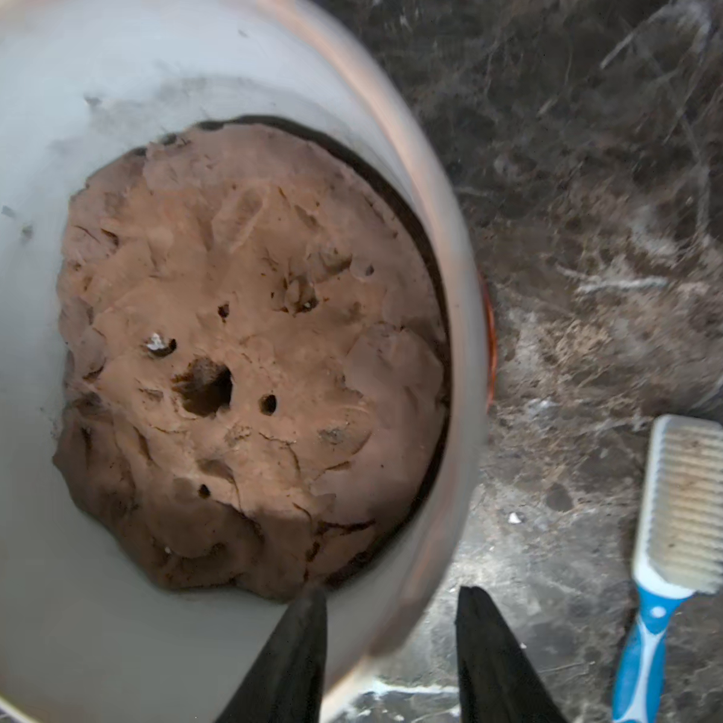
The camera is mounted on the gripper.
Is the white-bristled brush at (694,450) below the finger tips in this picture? no
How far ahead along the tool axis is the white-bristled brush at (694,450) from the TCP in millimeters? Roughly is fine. 116 mm
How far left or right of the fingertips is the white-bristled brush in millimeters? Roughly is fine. right 165 mm
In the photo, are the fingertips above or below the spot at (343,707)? above
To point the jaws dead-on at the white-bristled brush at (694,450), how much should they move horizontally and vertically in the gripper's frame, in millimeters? right 165 mm; down 46 mm
